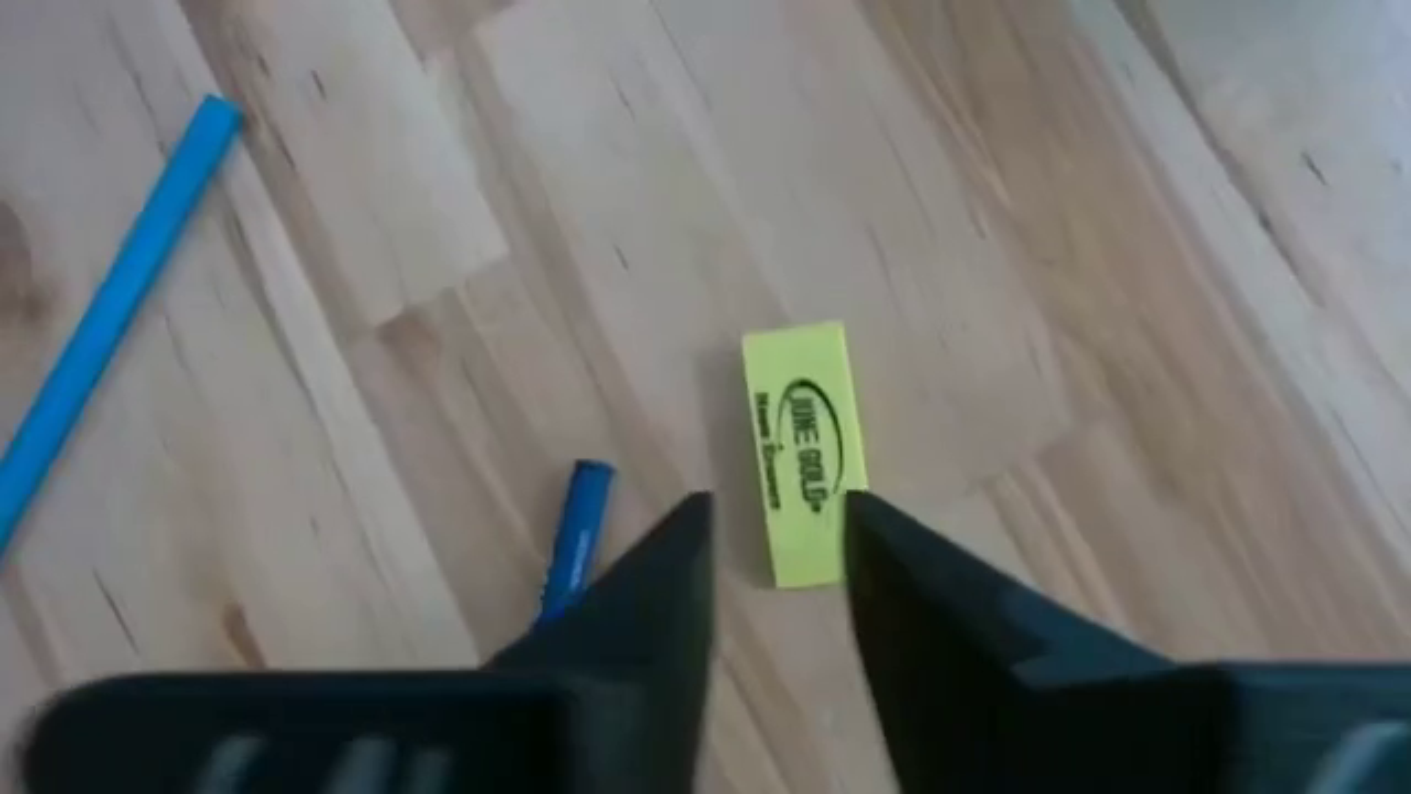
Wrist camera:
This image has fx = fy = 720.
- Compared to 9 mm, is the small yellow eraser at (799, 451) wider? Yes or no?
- Yes
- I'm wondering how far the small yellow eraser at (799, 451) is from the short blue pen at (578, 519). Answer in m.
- 0.046 m
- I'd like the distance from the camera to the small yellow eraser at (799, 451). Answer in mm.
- 136 mm
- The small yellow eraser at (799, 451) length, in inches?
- 1.9 in
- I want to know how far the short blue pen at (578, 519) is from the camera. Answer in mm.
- 142 mm
